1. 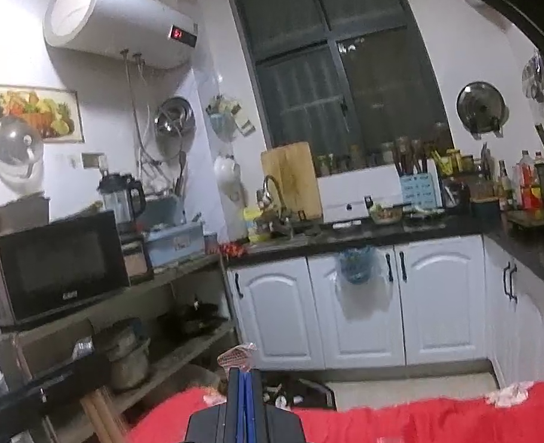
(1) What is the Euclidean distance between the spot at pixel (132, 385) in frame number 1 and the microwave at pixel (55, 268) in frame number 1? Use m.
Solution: 0.52 m
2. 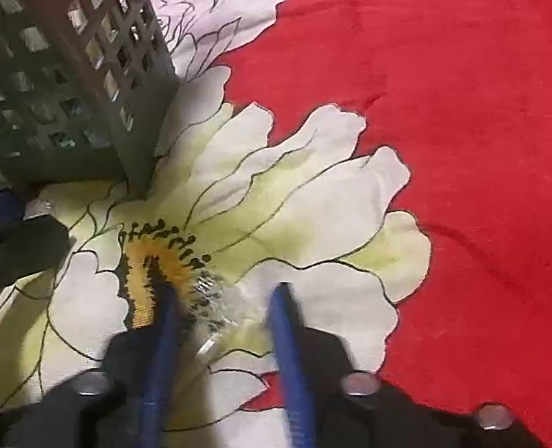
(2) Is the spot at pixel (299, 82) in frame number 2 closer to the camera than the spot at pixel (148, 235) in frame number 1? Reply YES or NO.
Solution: YES
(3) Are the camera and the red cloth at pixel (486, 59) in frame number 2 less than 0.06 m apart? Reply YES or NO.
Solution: NO
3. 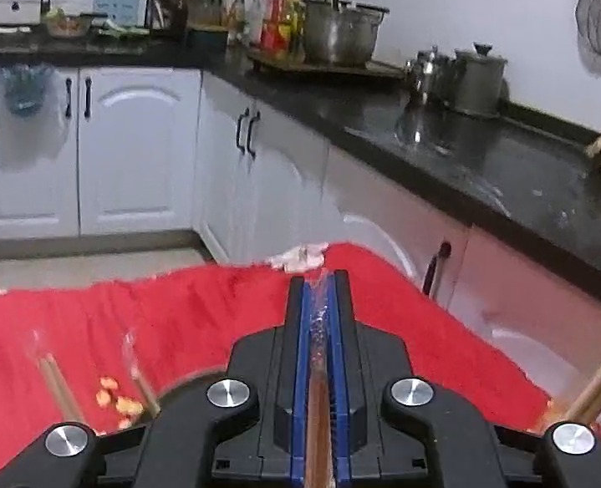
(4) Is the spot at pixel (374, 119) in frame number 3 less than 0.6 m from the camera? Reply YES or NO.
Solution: NO
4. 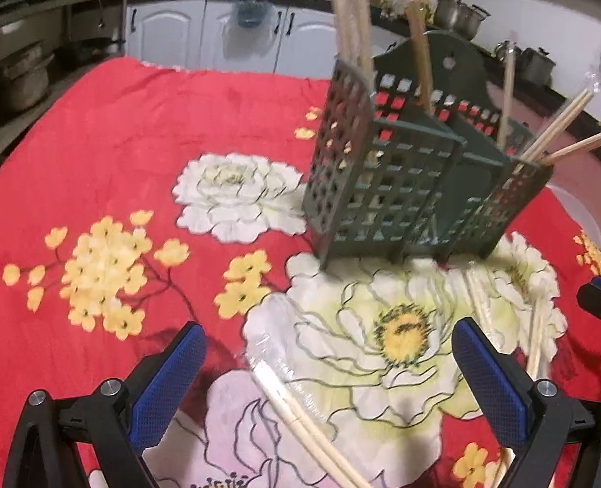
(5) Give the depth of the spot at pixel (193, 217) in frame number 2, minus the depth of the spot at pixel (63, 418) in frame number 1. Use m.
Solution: -0.82 m
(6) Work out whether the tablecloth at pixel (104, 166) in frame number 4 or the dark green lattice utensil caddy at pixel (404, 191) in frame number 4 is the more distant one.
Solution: the tablecloth
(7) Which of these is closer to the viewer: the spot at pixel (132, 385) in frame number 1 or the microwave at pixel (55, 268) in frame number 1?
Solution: the microwave at pixel (55, 268) in frame number 1
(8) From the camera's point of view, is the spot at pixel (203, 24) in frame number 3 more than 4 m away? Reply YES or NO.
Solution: NO
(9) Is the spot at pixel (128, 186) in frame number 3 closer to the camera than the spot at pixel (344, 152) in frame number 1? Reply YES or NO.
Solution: YES
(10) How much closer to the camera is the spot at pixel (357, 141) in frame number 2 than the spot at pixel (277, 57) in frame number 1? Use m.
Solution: 2.27 m
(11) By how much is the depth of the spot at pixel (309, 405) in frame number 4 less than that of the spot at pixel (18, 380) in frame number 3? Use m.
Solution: 0.31 m
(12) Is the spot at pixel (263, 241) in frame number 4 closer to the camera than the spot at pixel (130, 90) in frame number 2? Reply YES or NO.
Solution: NO
